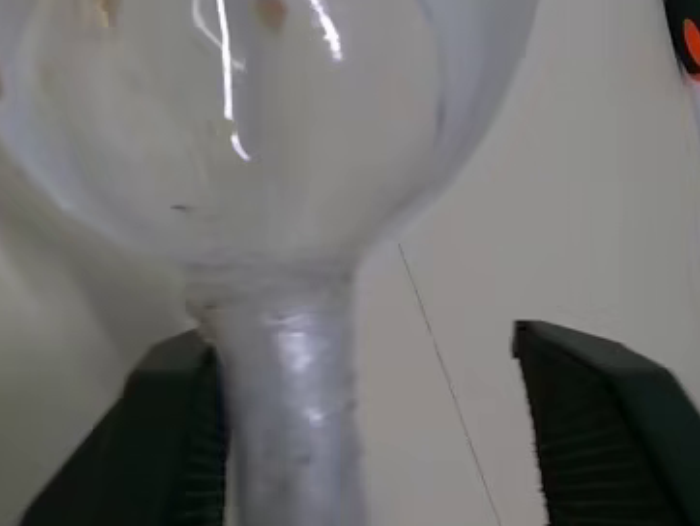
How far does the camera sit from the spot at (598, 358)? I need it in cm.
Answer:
8.2
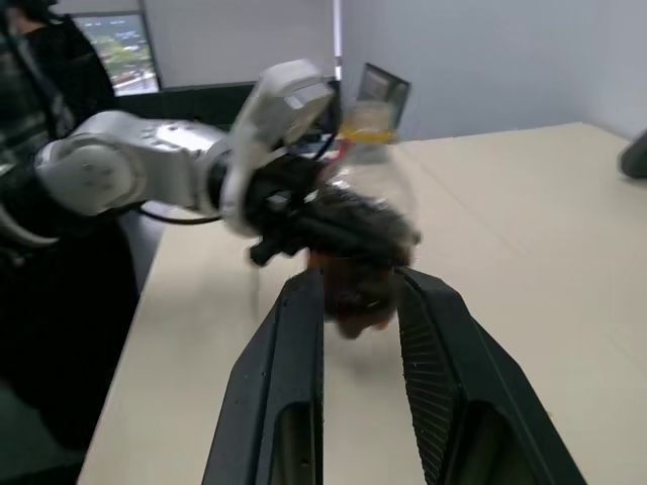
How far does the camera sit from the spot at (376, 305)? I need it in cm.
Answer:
23.3
